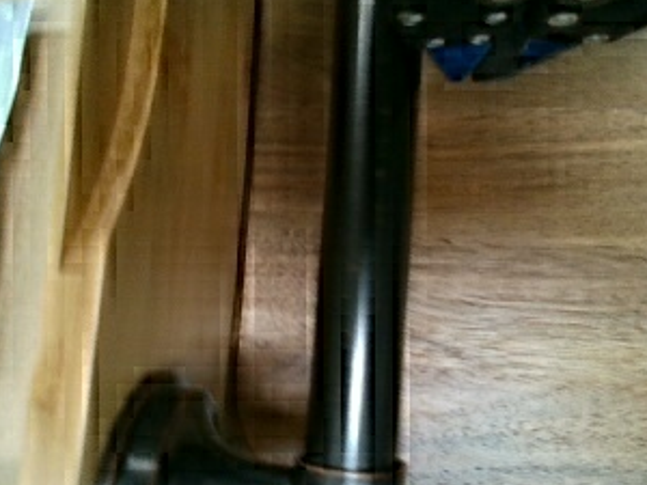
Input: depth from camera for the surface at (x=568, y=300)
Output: Maybe 211 millimetres.
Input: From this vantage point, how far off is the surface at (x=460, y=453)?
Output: Somewhere near 211 millimetres.
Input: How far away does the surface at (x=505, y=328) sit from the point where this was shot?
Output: It's 213 millimetres away.
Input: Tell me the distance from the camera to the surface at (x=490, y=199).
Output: The surface at (x=490, y=199) sits about 218 millimetres away.
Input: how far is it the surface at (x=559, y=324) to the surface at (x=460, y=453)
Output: Best guess: 52 millimetres.
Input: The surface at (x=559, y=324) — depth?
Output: It's roughly 210 millimetres from the lens.
